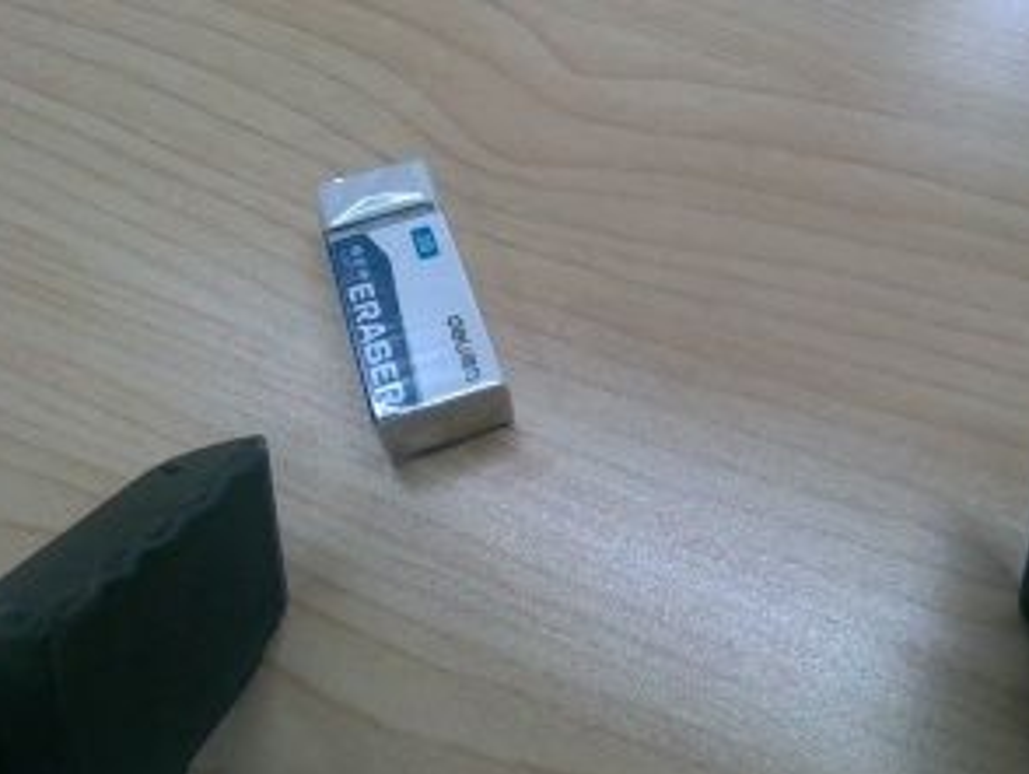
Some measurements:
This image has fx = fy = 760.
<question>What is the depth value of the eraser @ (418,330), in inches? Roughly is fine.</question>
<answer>About 4 in from the camera.</answer>
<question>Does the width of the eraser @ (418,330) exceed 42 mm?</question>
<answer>no</answer>
